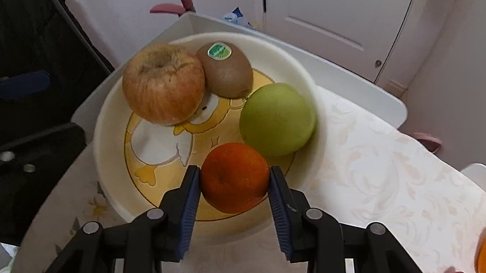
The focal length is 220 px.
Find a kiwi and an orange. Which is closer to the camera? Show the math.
Kiwi: at (225, 69), depth ≈ 18.5 cm
Orange: at (233, 176), depth ≈ 10.7 cm
Depths: 10.7 < 18.5
Closer to the camera: orange
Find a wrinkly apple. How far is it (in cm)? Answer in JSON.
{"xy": [163, 85], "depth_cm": 15.0}
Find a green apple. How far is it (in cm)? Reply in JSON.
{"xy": [277, 118], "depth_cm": 14.3}
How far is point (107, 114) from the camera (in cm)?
18.5
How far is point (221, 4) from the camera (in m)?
0.958
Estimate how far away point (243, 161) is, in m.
0.111
